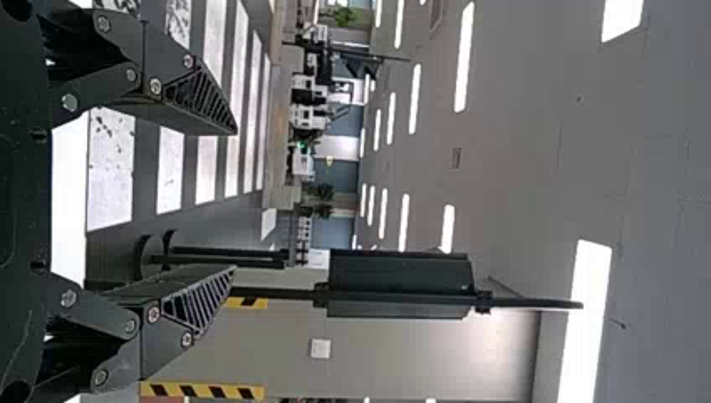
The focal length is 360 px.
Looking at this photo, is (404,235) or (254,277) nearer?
(254,277)

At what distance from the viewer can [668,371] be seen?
1.578 m

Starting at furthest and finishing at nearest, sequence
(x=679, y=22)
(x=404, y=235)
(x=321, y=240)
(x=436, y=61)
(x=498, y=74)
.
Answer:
1. (x=321, y=240)
2. (x=404, y=235)
3. (x=436, y=61)
4. (x=498, y=74)
5. (x=679, y=22)

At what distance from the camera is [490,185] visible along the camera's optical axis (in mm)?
3540

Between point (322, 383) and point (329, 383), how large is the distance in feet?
0.149

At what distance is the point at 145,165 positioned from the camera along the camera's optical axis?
224.7cm

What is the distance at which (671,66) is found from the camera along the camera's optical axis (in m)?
1.685

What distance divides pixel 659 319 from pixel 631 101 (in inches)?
43.50

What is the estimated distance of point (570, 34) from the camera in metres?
2.474

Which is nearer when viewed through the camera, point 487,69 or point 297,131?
point 487,69

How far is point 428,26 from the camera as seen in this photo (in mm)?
6238

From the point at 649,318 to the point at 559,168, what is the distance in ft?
3.661

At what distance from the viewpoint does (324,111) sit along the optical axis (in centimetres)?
1044.4

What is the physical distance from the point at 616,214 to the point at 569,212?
15.91 inches

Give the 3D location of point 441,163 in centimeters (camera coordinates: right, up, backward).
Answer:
(119.3, 50.6, -504.7)

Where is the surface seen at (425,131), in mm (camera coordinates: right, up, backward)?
(1152, 1140, -6056)

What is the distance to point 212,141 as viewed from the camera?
3.539 metres

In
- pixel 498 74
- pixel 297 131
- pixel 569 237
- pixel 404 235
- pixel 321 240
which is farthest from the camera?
pixel 321 240

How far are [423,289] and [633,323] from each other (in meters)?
1.067

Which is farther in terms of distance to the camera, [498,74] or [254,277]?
[498,74]

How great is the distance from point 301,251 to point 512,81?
34.352 ft

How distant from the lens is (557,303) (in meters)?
1.762

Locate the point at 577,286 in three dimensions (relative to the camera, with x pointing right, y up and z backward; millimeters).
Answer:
(1351, -526, -2195)
